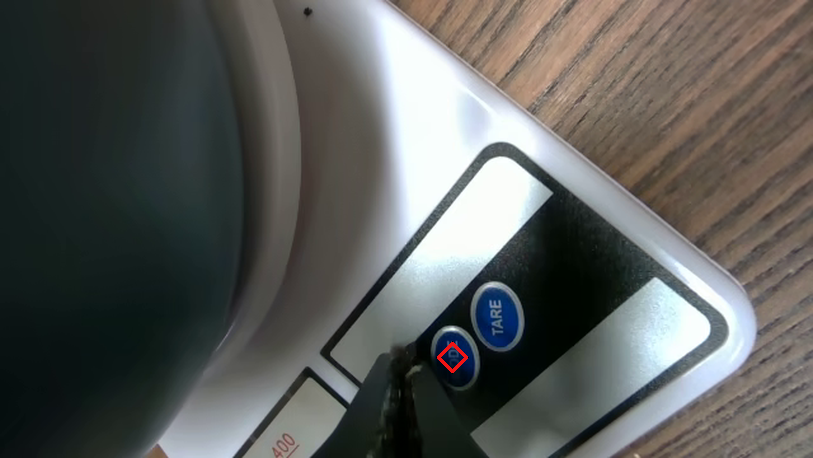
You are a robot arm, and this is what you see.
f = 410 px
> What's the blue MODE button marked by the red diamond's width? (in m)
Around 0.011 m, I'd say.
